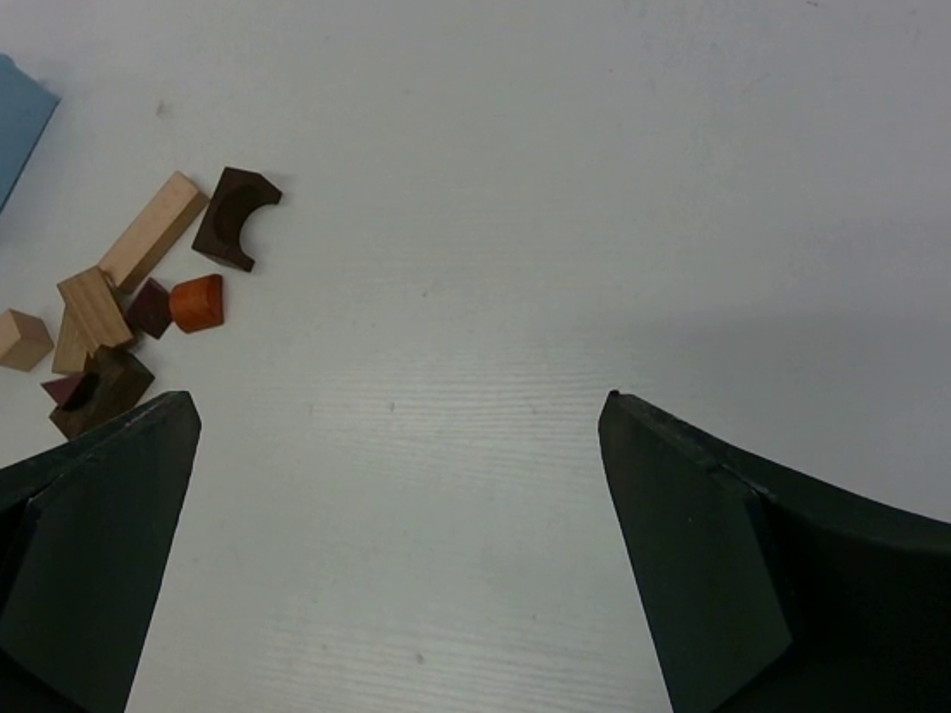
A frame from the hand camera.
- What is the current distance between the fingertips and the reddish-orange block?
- roughly 31.6 cm
